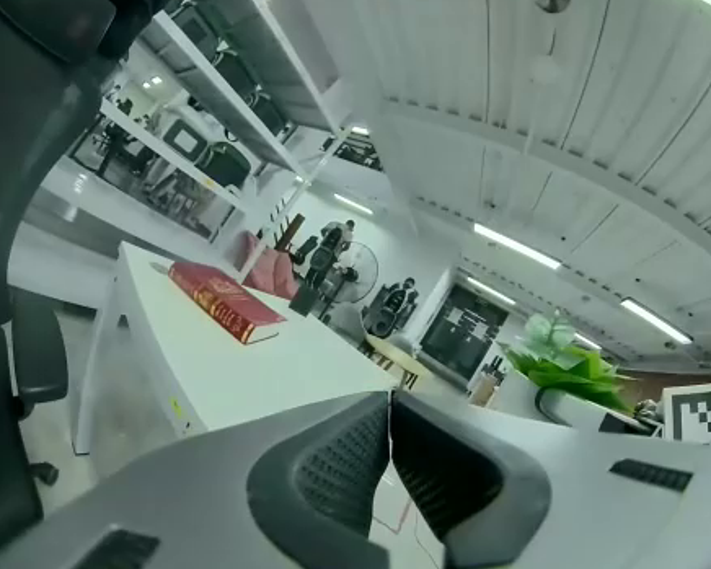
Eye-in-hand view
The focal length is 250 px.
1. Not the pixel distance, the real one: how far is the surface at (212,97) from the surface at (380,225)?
Measured point to point, the surface at (212,97) and the surface at (380,225) are 14.0 feet apart.
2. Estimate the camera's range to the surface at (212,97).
The distance between the lens and the surface at (212,97) is 3.8 feet.
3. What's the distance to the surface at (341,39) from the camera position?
The z-distance from the camera to the surface at (341,39) is 5.6 feet.
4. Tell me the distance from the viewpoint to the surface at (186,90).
The image puts the surface at (186,90) at a depth of 4.1 feet.
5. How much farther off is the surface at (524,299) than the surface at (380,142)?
Behind the surface at (380,142), at a greater camera distance, sits the surface at (524,299), by 4.3 feet.
